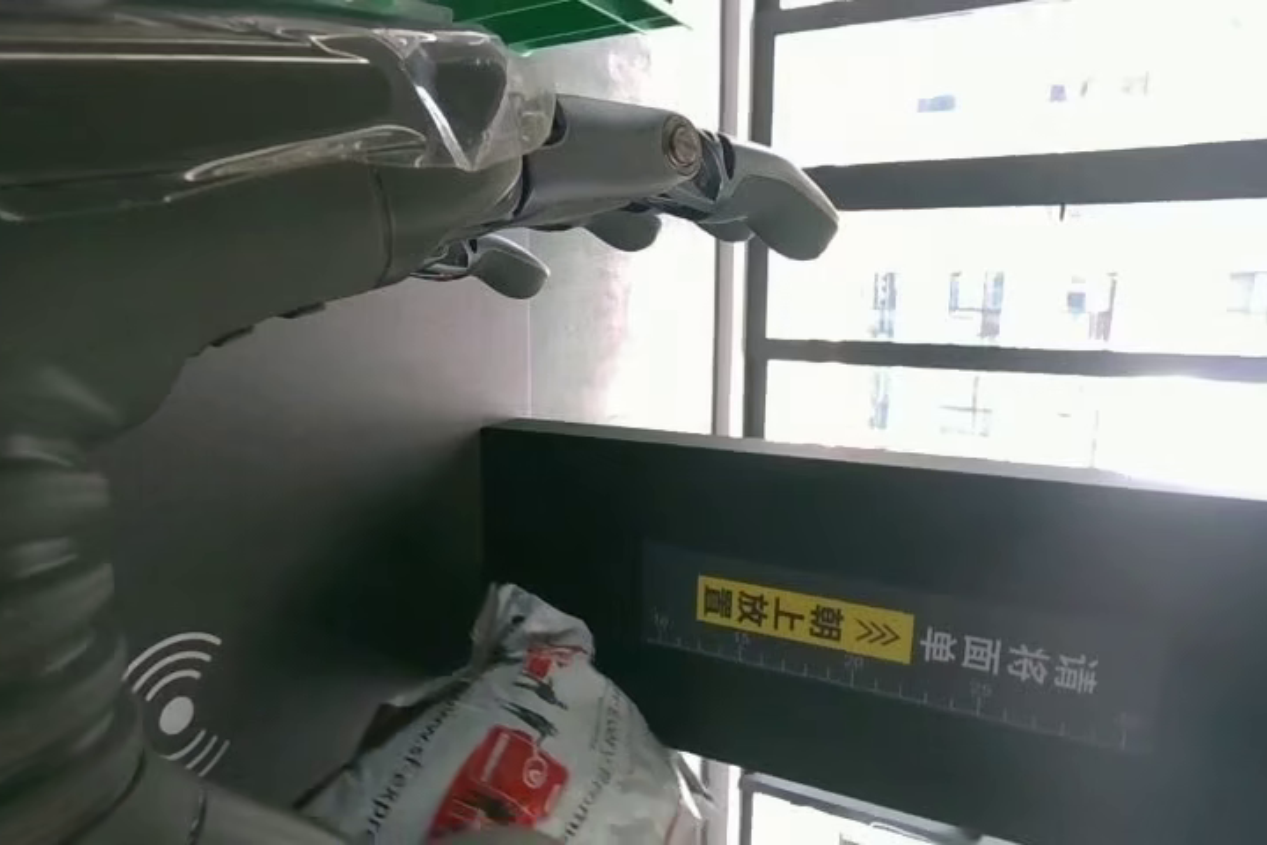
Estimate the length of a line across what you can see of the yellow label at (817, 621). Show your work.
True size ≈ 9.5 cm
Edges: (697, 599), (912, 639)
Size in the image = √((912 - 697)² + (639 - 599)²) = 219 px
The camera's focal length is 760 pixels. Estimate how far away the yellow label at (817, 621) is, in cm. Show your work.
Depth = focal length × true size / size in the image = 760 × 9.5 / 219 = 33.0 cm
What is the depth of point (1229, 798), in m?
0.268
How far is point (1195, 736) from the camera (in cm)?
27.1
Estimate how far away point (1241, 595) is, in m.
0.261
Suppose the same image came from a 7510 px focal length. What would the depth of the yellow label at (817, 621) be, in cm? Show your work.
Depth = focal length × true size / size in the image = 7510 × 9.5 / 219 = 325.8 cm
